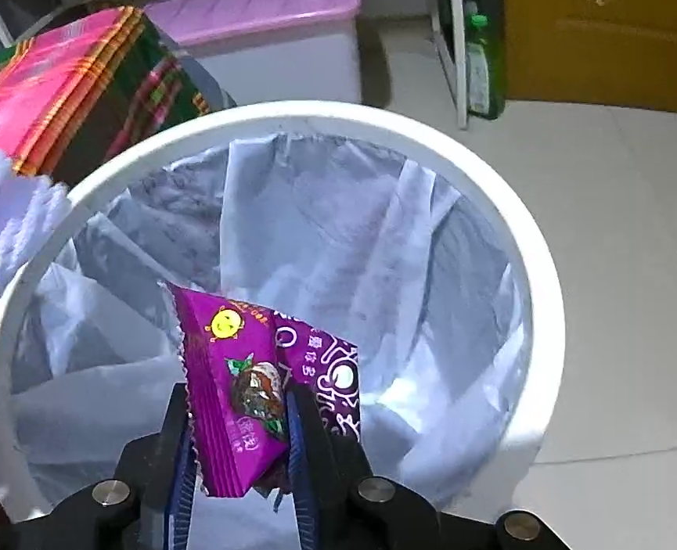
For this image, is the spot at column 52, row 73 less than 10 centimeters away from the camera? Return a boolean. false
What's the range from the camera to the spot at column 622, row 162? 90.6 centimeters
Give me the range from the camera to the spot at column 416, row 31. 129.2 centimeters
